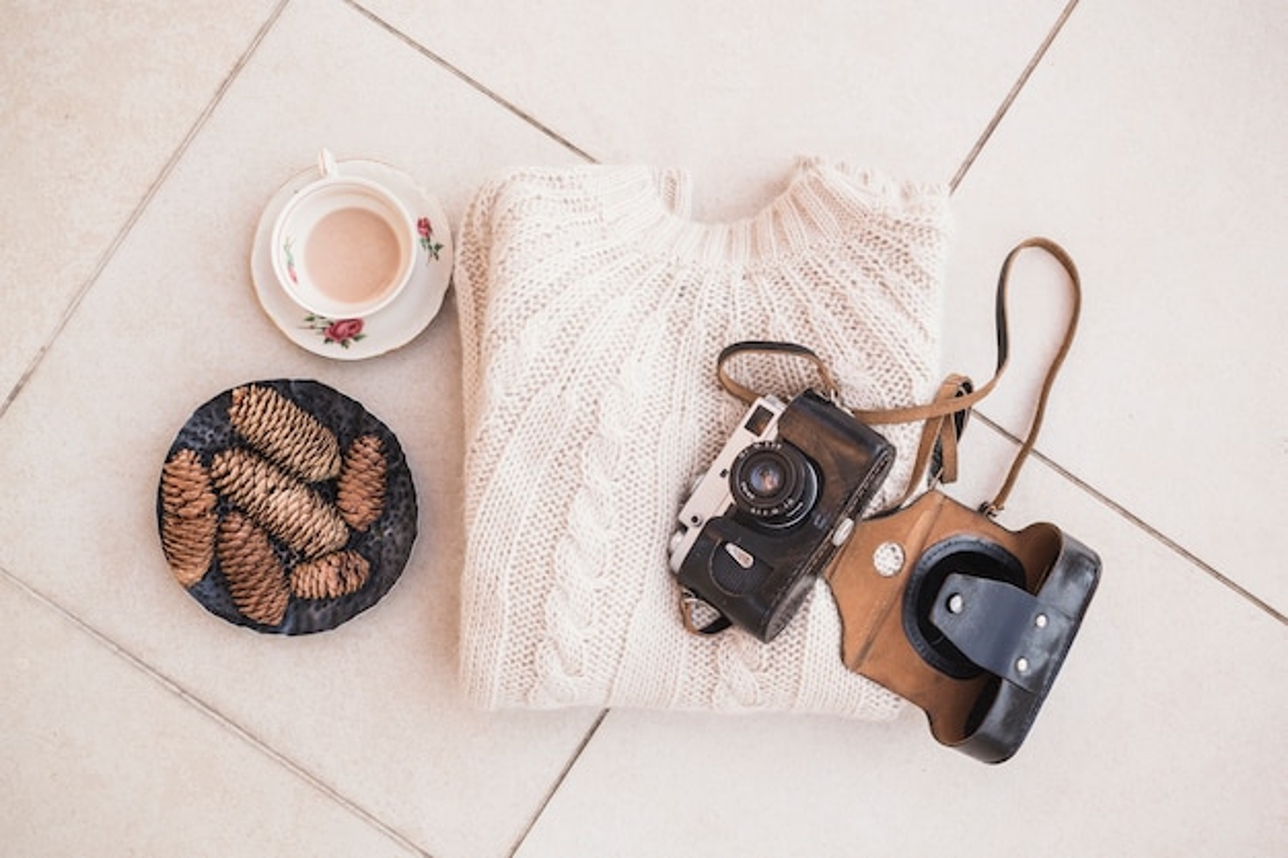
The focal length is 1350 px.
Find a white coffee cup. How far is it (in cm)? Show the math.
Location: (342, 245)
Endpoints: (324, 149), (356, 317)
Size in pixels = sqrt((356 - 324)^2 + (317 - 149)^2) = 171 px
Physical size ≈ 11.8 cm
Depth = focal length * physical size / size in pixels = 1350 * 11.8 / 171 = 93.2 cm
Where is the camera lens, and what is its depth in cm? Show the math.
Location: (774, 484)
Endpoints: (735, 459), (811, 509)
Size in pixels = sqrt((811 - 735)^2 + (509 - 459)^2) = 91 px
Physical size ≈ 5.4 cm
Depth = focal length * physical size / size in pixels = 1350 * 5.4 / 91 = 80.1 cm
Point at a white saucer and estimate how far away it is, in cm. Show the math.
Location: (383, 319)
Endpoints: (268, 315), (451, 235)
Size in pixels = sqrt((451 - 268)^2 + (315 - 235)^2) = 200 px
Physical size ≈ 13.8 cm
Depth = focal length * physical size / size in pixels = 1350 * 13.8 / 200 = 93.2 cm
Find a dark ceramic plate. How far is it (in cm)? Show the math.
Location: (367, 542)
Endpoints: (254, 383), (361, 612)
Size in pixels = sqrt((361 - 254)^2 + (612 - 383)^2) = 253 px
Physical size ≈ 17.0 cm
Depth = focal length * physical size / size in pixels = 1350 * 17.0 / 253 = 90.7 cm
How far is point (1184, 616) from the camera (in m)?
0.956
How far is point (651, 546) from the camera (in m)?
0.872
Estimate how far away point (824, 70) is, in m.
0.964
